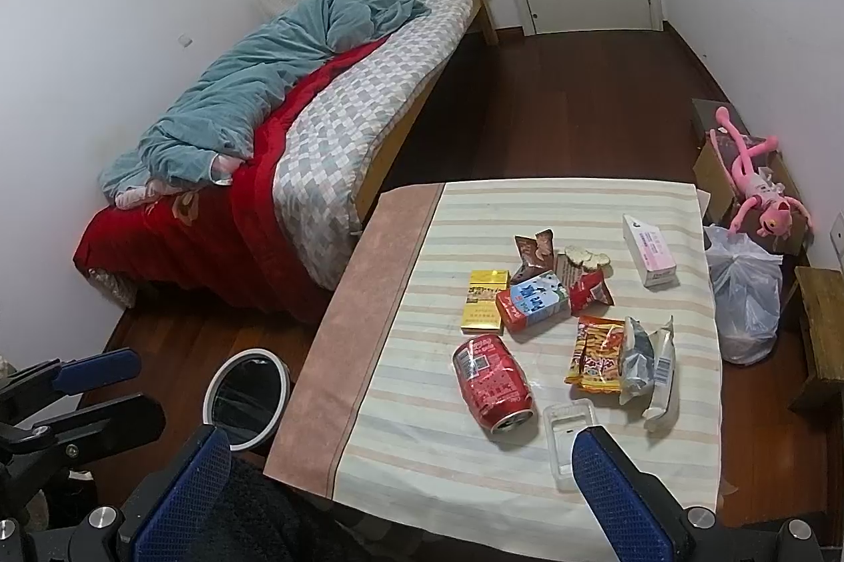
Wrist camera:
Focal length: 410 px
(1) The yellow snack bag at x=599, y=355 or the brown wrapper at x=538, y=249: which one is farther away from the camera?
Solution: The brown wrapper.
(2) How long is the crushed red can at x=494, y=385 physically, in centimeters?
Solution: 11.4 cm.
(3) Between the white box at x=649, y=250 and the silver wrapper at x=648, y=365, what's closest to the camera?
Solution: The silver wrapper.
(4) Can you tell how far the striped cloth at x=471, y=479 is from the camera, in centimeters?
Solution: 44.6 cm.
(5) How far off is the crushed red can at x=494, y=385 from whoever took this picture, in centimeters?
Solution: 44.5 cm.
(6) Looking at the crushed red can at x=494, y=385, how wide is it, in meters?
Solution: 0.074 m.
